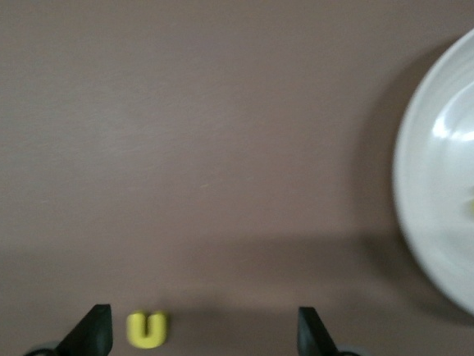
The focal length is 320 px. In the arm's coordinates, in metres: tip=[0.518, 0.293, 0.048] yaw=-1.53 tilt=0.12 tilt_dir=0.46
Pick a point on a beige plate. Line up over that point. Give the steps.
Beige plate: pixel (440, 247)
Where the gripper would land: (216, 284)
Offset right in the image ≈ 0.146 m
Offset up in the image ≈ 0.026 m
Image right, in the arm's axes = (cos(yaw), sin(yaw)) = (cos(-1.53), sin(-1.53)) = (0.041, -0.999)
Image up, in the arm's axes = (-sin(yaw), cos(yaw)) = (0.999, 0.041)
Move = offset right × image right + offset up × image up = 0.146 × (0.041, -0.999) + 0.026 × (0.999, 0.041) = (0.032, -0.145) m
Target = tip + move = (0.518, 0.293) + (0.032, -0.145) = (0.550, 0.148) m
Distance to move = √(0.032² + (-0.145)²) = 0.148 m
Lined up already (within 0.02 m)? 0.148 ≥ 0.02, so no
